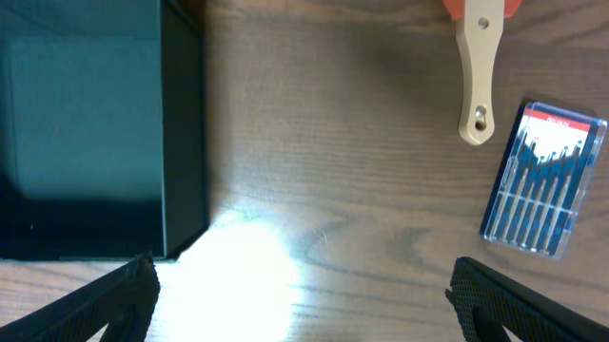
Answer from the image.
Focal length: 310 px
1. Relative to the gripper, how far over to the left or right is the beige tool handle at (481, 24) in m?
right by 0.154
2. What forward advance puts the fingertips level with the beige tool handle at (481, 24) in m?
0.223
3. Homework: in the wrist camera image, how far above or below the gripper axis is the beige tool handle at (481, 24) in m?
up by 0.076
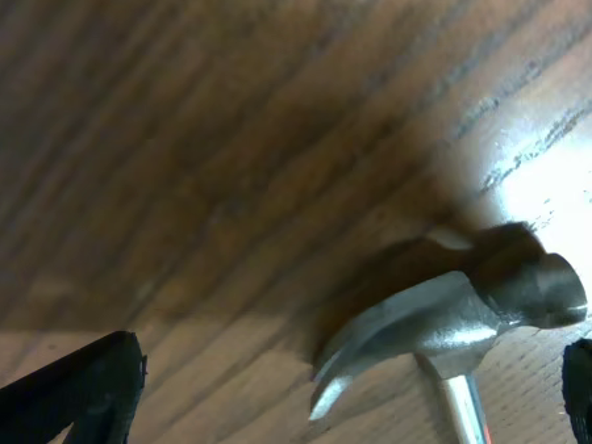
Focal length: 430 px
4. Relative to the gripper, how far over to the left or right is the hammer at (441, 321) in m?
right by 0.020
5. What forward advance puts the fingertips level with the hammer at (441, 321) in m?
0.005
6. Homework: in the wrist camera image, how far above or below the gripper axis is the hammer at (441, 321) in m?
up by 0.006
